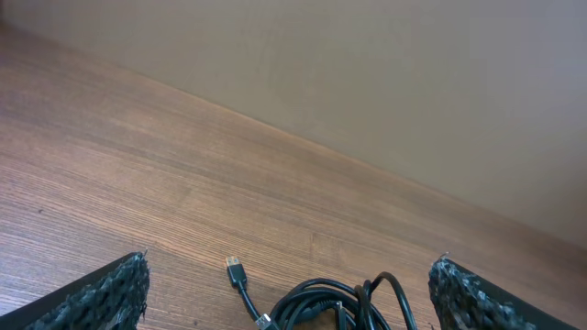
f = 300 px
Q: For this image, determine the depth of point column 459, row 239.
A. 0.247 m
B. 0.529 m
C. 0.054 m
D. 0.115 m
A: B
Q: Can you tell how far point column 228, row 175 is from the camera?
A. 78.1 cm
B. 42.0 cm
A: B
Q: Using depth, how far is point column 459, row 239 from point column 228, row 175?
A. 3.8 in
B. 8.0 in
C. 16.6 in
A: C
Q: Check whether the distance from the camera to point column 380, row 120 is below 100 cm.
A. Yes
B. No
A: A
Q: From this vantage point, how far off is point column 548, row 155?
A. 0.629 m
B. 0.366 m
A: A
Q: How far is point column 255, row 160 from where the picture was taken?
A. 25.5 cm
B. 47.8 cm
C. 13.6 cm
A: B
